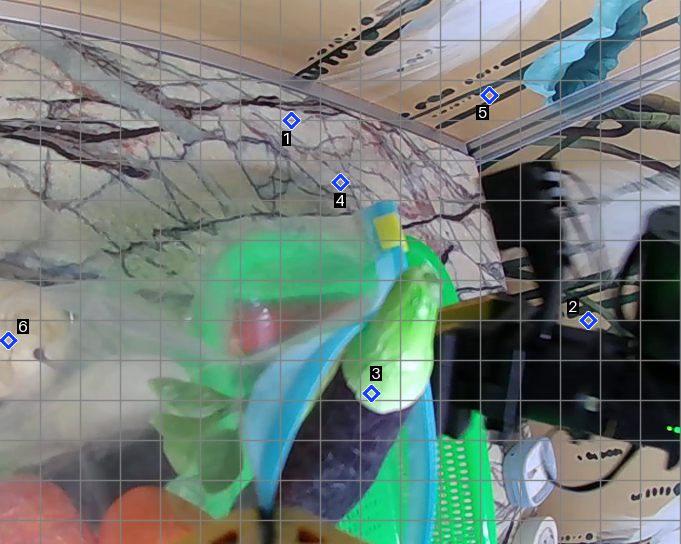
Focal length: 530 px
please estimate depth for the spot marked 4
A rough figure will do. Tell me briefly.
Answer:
Maybe 54 centimeters.
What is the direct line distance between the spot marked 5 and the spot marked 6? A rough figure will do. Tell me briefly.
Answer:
Approximately 68 centimeters.
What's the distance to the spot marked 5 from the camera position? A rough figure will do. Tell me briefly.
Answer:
I'd estimate 70 centimeters.
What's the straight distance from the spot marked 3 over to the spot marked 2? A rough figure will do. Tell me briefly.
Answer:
Roughly 75 centimeters.
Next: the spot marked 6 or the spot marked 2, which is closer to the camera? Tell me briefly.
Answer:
The spot marked 6 is in front.
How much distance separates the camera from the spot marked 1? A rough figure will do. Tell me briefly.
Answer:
The spot marked 1 sits about 51 centimeters away.
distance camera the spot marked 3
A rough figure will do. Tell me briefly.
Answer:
12 centimeters from the camera.
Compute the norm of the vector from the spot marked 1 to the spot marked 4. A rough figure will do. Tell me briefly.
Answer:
They're about 8 centimeters apart.
